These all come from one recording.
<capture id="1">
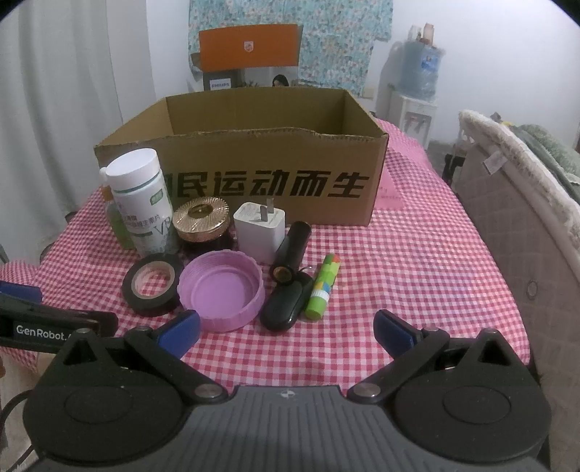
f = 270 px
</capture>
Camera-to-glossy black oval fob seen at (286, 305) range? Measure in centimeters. ~20.1 centimeters
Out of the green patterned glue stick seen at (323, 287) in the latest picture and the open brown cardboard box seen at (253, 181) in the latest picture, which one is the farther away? the open brown cardboard box
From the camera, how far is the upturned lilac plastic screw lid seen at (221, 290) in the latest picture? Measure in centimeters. ~22.1 centimeters
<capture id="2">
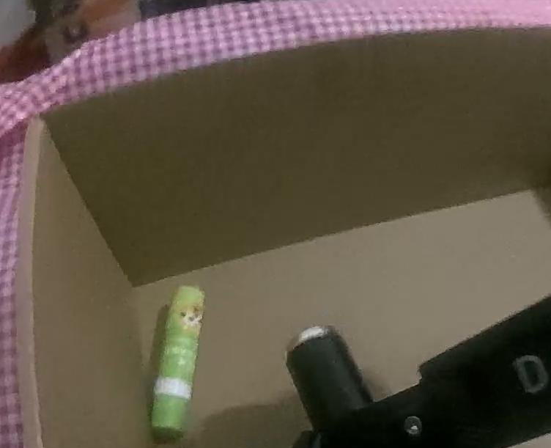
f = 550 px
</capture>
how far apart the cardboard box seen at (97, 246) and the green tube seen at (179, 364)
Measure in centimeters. ~5.6 centimeters
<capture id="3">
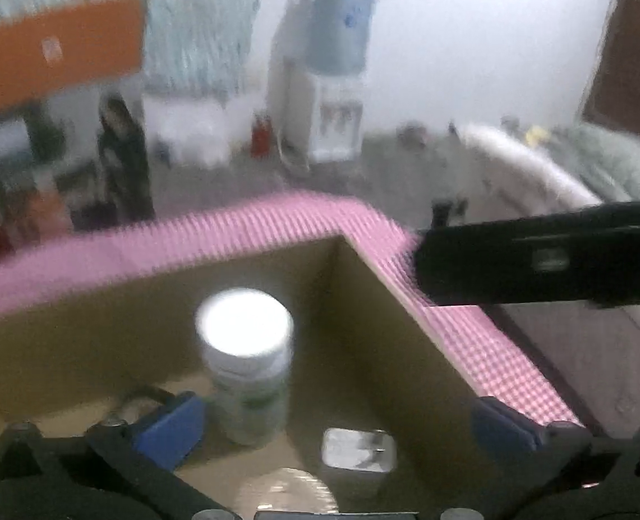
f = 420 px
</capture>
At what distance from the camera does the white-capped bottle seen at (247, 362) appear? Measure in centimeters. ~21.6 centimeters
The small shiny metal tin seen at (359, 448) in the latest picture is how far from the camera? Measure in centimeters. ~23.0 centimeters
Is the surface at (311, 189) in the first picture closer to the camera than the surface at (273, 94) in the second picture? no
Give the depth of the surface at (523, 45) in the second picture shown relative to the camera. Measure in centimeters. ~20.5 centimeters
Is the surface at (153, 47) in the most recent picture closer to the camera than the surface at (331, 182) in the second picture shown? no
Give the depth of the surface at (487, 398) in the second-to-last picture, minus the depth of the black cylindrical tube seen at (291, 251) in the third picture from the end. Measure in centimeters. -14.8 centimeters
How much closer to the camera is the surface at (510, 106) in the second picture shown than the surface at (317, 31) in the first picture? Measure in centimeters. 105.4 centimeters
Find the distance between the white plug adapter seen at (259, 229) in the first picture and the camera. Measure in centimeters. ~23.4 centimeters
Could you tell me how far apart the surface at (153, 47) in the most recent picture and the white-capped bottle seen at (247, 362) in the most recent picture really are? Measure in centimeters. ~151.0 centimeters
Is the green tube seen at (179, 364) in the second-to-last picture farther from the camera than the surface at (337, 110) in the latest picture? no
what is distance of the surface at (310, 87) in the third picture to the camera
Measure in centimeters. ~150.9 centimeters
